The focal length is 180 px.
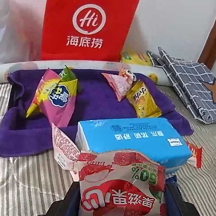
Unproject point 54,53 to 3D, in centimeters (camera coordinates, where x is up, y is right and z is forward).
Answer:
(14.9, -14.3, 44.5)

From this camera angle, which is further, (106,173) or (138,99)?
(138,99)

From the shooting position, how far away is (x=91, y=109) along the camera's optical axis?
1.169ft

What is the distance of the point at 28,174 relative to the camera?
0.213 meters

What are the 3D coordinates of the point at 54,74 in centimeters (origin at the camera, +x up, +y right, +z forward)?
(6.6, -10.2, 32.4)

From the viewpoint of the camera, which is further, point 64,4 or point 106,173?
point 64,4

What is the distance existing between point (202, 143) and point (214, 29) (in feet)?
1.965

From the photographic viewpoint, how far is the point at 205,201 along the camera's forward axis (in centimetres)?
22.9

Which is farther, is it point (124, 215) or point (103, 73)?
point (103, 73)

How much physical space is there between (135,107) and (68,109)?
148mm

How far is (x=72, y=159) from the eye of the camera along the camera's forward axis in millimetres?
204

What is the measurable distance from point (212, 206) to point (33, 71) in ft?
1.485

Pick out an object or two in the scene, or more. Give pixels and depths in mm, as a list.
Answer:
- purple towel (91, 106): 364 mm
- red paper bag (88, 17): 409 mm
- blue tissue pack (131, 138): 228 mm

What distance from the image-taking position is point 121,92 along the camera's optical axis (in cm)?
40.2

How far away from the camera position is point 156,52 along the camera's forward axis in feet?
2.220

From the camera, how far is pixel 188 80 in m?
0.544

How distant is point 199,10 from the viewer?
59.4 centimetres

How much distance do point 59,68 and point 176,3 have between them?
0.506 metres
